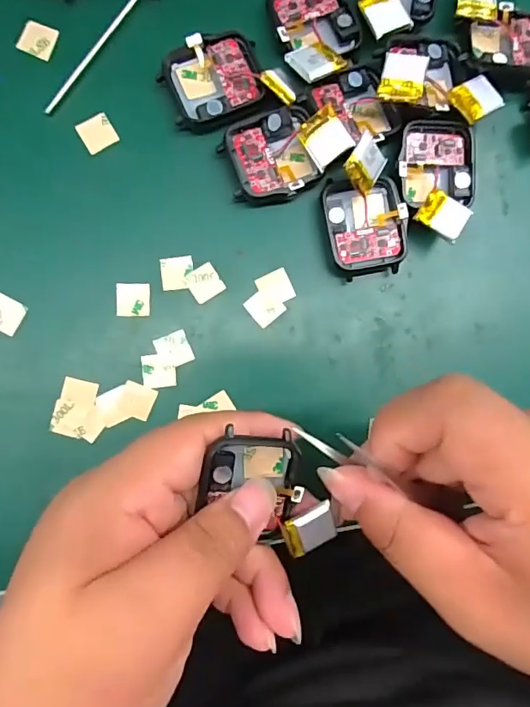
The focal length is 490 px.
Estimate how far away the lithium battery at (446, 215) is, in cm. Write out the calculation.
Edge pixels: (423, 202), (463, 229)
Real span ≈ 2.2 cm
Span in pixels = √((463 − 423)² + (229 − 202)²) = 48 px
Depth = focal length × real span ÷ span in pixels = 490 × 2.2 ÷ 48 = 22.5 cm
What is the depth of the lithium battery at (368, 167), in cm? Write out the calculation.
Edge pixels: (367, 130), (363, 195)
Real span ≈ 2.9 cm
Span in pixels = √((367 − 363)² + (195 − 130)²) = 65 px
Depth = focal length × real span ÷ span in pixels = 490 × 2.9 ÷ 65 = 21.9 cm
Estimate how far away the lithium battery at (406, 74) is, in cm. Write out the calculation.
Edge pixels: (406, 54), (398, 102)
Real span ≈ 2.2 cm
Span in pixels = √((406 − 398)² + (102 − 54)²) = 49 px
Depth = focal length × real span ÷ span in pixels = 490 × 2.2 ÷ 49 = 22.0 cm
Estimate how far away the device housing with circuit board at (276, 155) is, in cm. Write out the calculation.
Edge pixels: (234, 196), (319, 172)
Real span ≈ 4.1 cm
Span in pixels = √((319 − 234)² + (196 − 172)²) = 88 px
Depth = focal length × real span ÷ span in pixels = 490 × 4.1 ÷ 88 = 22.8 cm
